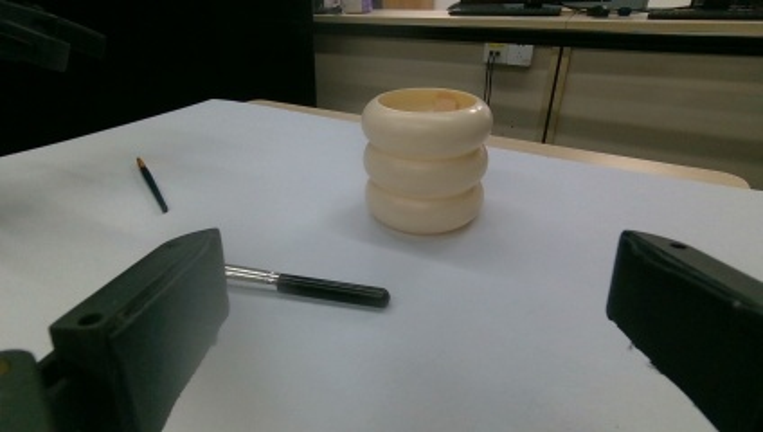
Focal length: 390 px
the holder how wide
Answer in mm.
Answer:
The holder is approximately 95 mm in width.
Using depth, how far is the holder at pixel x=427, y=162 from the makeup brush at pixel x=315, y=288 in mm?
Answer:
A string stretched from the holder to the makeup brush would measure 119 mm.
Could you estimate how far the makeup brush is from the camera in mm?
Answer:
In camera coordinates, the makeup brush has a depth of 252 mm.
